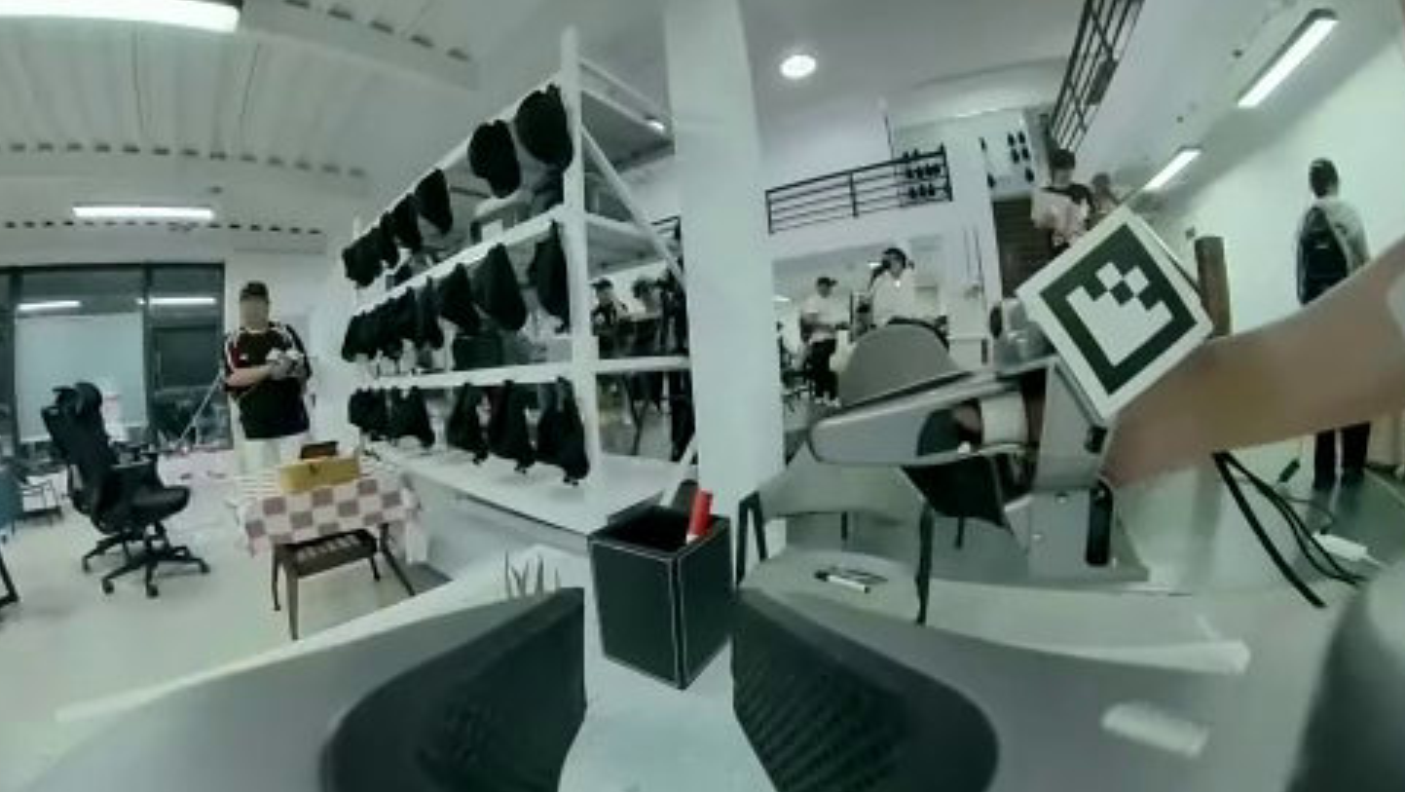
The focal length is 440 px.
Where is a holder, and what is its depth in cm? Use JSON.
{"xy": [661, 597], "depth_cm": 31.0}
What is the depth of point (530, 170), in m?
1.37
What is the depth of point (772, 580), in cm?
107.9
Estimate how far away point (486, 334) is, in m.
1.85
